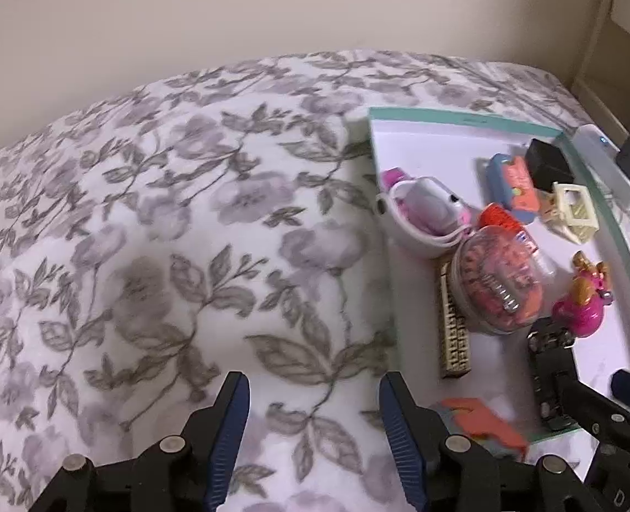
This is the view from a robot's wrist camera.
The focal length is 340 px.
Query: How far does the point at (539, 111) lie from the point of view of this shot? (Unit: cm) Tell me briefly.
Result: About 35.1cm from the camera.
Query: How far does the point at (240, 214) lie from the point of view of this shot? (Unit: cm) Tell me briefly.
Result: About 27.9cm from the camera.
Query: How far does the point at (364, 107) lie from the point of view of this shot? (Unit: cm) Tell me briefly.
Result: About 34.9cm from the camera.
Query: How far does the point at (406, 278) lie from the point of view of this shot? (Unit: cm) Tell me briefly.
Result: About 23.3cm from the camera.
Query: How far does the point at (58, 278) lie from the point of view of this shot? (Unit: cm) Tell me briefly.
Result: About 26.2cm from the camera.
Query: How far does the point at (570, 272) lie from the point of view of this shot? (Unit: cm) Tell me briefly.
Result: About 22.5cm from the camera.
